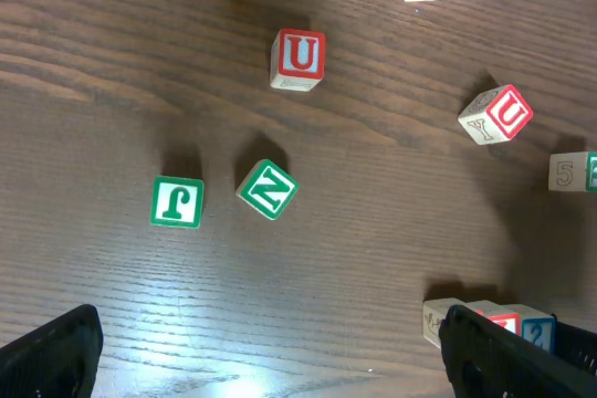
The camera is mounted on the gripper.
approach-axis distance from the jaw tips to the blue-printed cube located at (536, 321)	128 millimeters.
wrist image vertical delta from the gripper axis to the block located at (498, 114)	Up by 15 millimeters.
fingertip approach offset of the block located at (498, 114)	185 millimeters.
left or right from the jaws to the block located at (498, 114)	Right.
left or right from the jaws to the blue-printed cube located at (536, 321)	Right.
